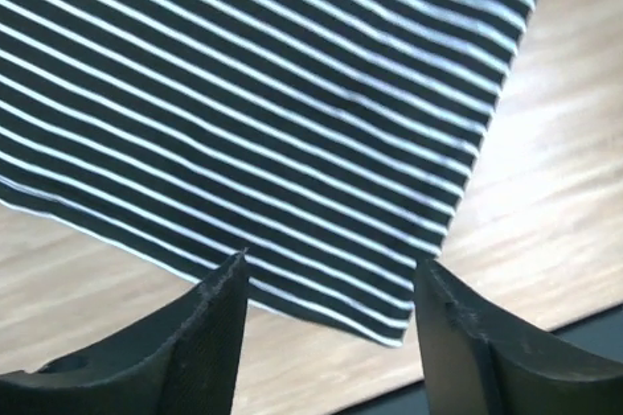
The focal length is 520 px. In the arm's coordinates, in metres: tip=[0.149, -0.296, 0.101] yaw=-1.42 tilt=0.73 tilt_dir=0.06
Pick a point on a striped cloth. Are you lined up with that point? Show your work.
Striped cloth: at (254, 74)
Where the gripper would land if lowered vertically: (319, 219)
Gap right in the image: about -0.028 m
Gap up in the image: about 0.065 m
Image right, in the arm's axes = (cos(yaw), sin(yaw)) = (cos(-1.42), sin(-1.42)) = (0.150, -0.989)
Image up, in the arm's axes = (-sin(yaw), cos(yaw)) = (0.989, 0.150)
Move = gap right * image right + gap up * image up = -0.028 * (0.150, -0.989) + 0.065 * (0.989, 0.150) = (0.060, 0.037) m
Target = tip + move = (0.149, -0.296) + (0.060, 0.037) = (0.209, -0.259) m
Distance to move = sqrt(0.060^2 + 0.037^2) = 0.070 m
Lined up (within 0.02 m)? 0.070 >= 0.02, so no
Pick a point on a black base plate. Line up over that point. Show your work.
Black base plate: at (610, 340)
Where the gripper would land if lowered vertically: (319, 219)
Gap right in the image: about 0.147 m
Gap up in the image: about -0.064 m
Image right, in the arm's axes = (cos(yaw), sin(yaw)) = (cos(-1.42), sin(-1.42)) = (0.150, -0.989)
Image up, in the arm's axes = (-sin(yaw), cos(yaw)) = (0.989, 0.150)
Move = gap right * image right + gap up * image up = 0.147 * (0.150, -0.989) + (-0.064) * (0.989, 0.150) = (-0.041, -0.155) m
Target = tip + move = (0.149, -0.296) + (-0.041, -0.155) = (0.108, -0.451) m
Distance to move = sqrt((-0.041)^2 + (-0.155)^2) = 0.160 m
Already lined up (within 0.02 m)? 0.160 >= 0.02, so no
